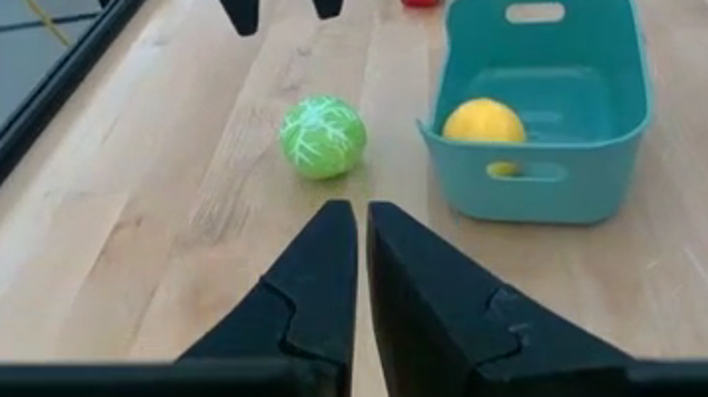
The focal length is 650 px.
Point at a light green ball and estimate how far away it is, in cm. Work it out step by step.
Position in the image: (325, 130)
Opposite edges: (284, 156), (359, 118)
Size in pixels = √((359 - 284)² + (156 - 118)²) = 84 px
True size ≈ 4.8 cm
Distance = focal length × true size / size in pixels = 650 × 4.8 / 84 = 37.1 cm
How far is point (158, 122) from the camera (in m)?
0.485
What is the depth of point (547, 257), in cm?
30.4
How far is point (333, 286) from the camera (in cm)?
7.3
